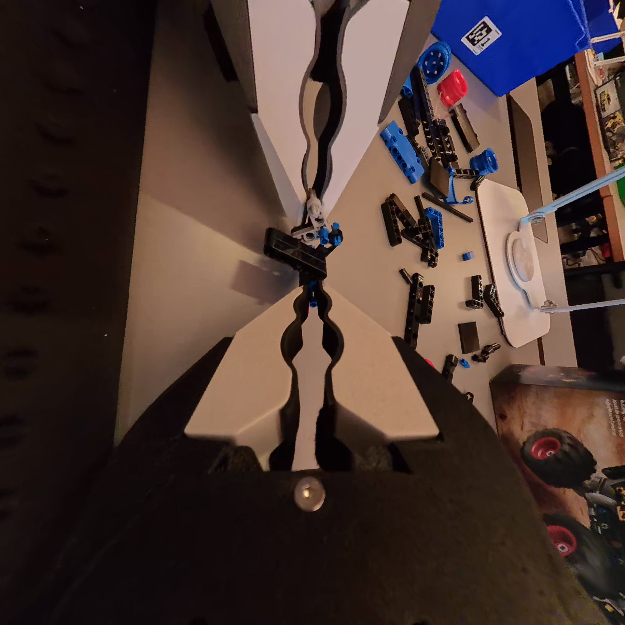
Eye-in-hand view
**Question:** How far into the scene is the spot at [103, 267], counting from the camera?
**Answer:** 4.1 in

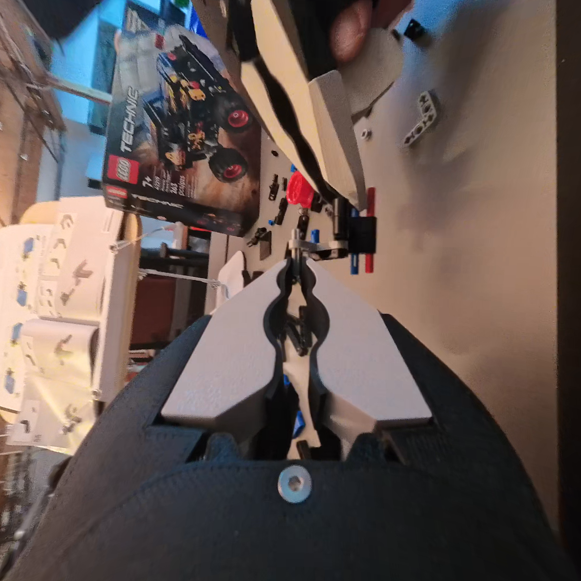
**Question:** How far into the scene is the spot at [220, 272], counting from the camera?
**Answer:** 22.1 in

